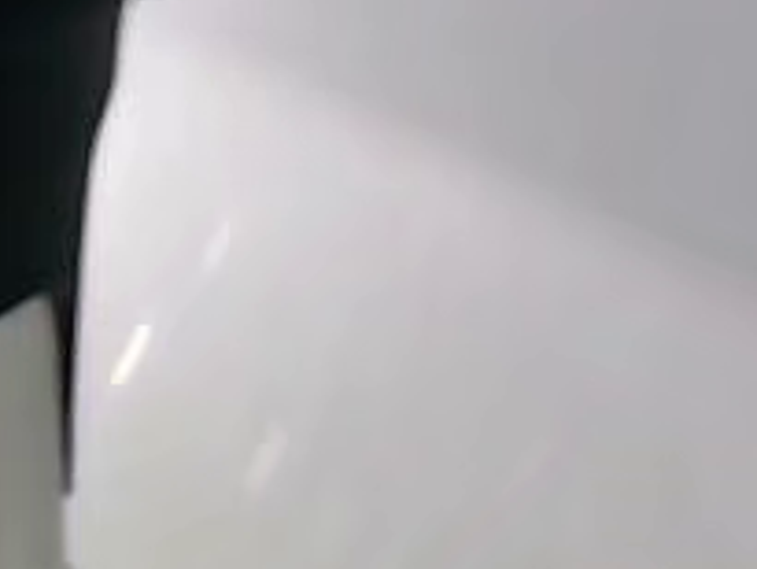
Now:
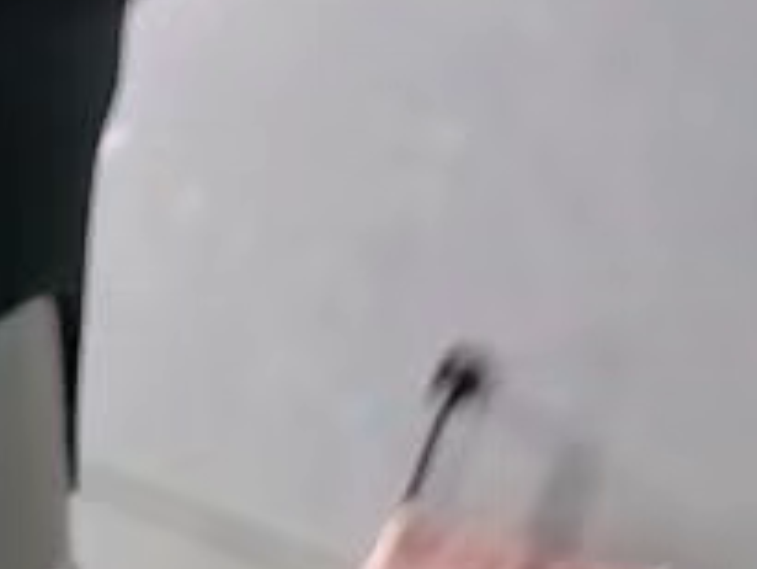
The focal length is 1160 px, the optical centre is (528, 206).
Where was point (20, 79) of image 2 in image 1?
on the gripper
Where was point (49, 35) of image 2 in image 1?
on the gripper
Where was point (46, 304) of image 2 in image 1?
on the gripper
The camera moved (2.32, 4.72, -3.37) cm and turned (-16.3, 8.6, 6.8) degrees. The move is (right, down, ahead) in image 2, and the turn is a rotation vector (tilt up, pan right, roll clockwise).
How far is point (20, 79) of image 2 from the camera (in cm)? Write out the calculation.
Match in image 1: it moves with the camera, so can't triangulate
Depth by eye ≈ 6.4 cm
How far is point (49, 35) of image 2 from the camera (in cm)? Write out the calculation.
Match in image 1: it moves with the camera, so can't triangulate
Depth by eye ≈ 6.4 cm
